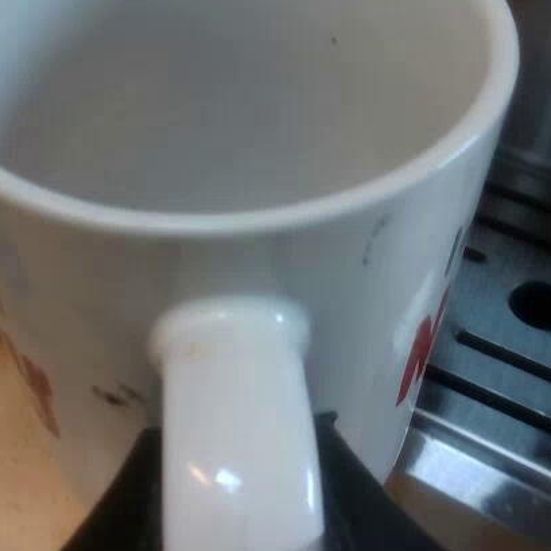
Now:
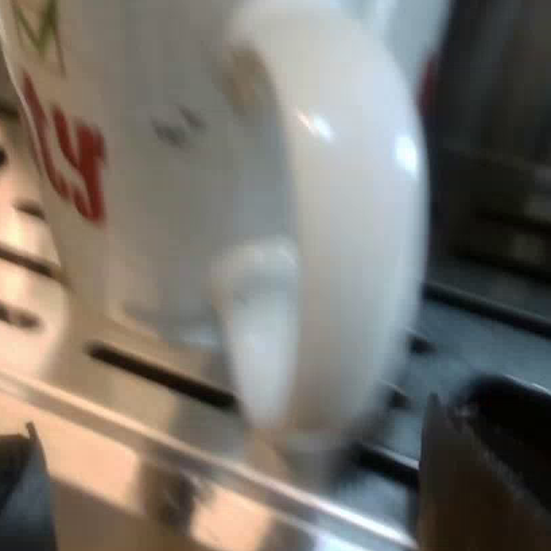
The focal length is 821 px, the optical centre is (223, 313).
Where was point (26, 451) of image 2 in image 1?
on the gripper
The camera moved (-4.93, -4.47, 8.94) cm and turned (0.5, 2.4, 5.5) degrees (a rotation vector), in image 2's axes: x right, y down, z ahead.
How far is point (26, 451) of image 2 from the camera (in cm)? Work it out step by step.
Match in image 1: it moves with the camera, so can't triangulate
Depth ≈ 11.0 cm
